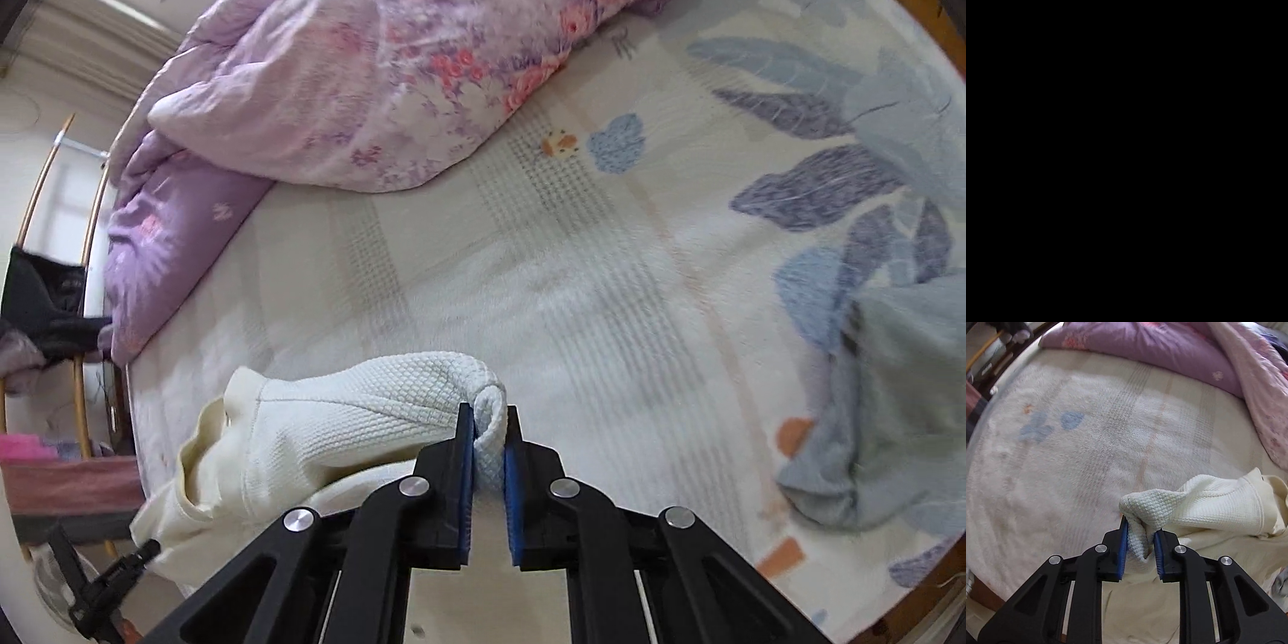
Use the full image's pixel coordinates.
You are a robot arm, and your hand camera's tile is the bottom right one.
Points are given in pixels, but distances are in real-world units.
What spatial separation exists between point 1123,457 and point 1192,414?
0.22m

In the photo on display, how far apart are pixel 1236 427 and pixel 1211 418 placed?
0.321 ft

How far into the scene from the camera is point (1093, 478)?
1.033 ft

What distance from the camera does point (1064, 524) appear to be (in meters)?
0.30

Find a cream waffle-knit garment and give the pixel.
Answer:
(1219, 510)

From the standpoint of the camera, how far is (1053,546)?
11.46 inches

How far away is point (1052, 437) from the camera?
325mm

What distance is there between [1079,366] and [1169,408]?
32.0 cm

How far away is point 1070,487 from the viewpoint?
1.019 ft

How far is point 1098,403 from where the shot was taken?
1.122 ft

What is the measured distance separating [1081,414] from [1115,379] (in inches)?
5.75

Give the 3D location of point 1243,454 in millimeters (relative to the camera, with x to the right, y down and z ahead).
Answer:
(330, -80, 334)

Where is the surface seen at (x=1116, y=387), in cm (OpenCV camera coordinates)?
(-3.4, -25.6, 35.0)

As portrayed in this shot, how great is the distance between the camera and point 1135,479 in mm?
309

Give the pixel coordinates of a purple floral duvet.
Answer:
[1165,349]

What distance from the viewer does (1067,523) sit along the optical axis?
0.30 m
